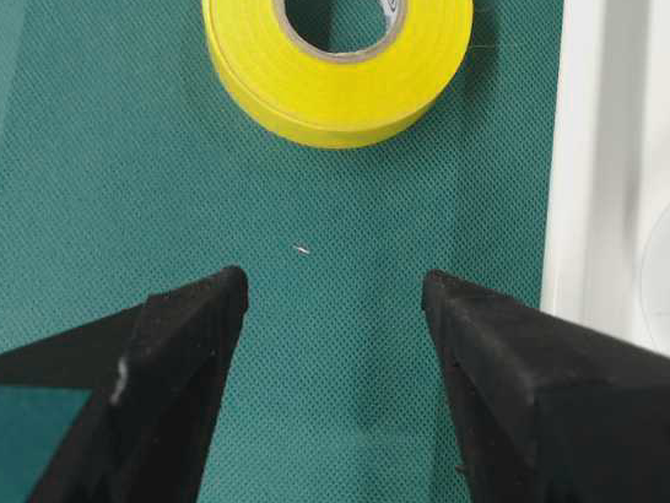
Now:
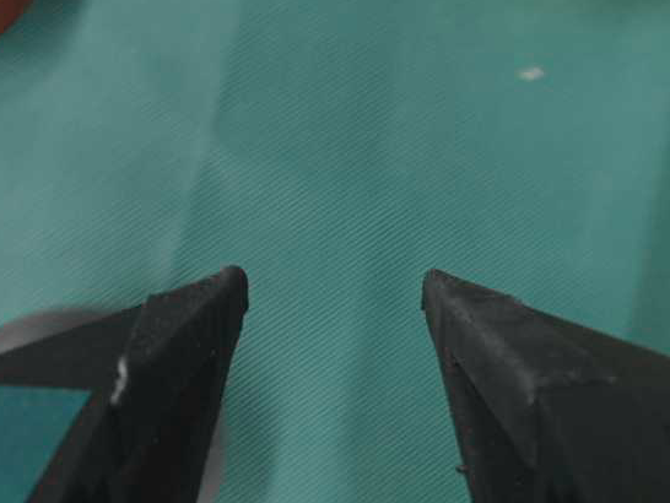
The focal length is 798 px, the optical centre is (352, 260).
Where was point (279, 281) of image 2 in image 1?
out of view
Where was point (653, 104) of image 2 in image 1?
[436, 260]
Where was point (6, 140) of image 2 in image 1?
out of view
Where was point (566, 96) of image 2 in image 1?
[343, 265]
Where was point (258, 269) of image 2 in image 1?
hidden
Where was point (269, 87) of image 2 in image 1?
[24, 307]
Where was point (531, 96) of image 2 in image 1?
[306, 271]
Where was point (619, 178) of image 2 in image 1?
[409, 343]
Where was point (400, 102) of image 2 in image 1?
hidden
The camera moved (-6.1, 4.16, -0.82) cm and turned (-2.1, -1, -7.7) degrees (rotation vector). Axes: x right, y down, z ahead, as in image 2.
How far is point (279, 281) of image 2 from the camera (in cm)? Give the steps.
Same point in image 1: out of view, so can't triangulate
Depth: about 21.9 cm
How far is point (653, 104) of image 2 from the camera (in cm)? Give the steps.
Same point in image 1: (436, 260)
Lens distortion: small
Without the rotation = (436, 260) rotated by (2.1, 1, 7.7) degrees = (451, 243)
Parallax in x = 451 - 653 = -202 px
Pixels from centre = 451 - 352 = 99 px
Depth = (focal length * move right - pixels from centre * move ahead) / parallax = (798 * (-6.1) - 99 * (-0.82)) / (-202) = (-4867.8 - (-81.18)) / (-202) = -4786.62 / (-202) = 23.7 cm
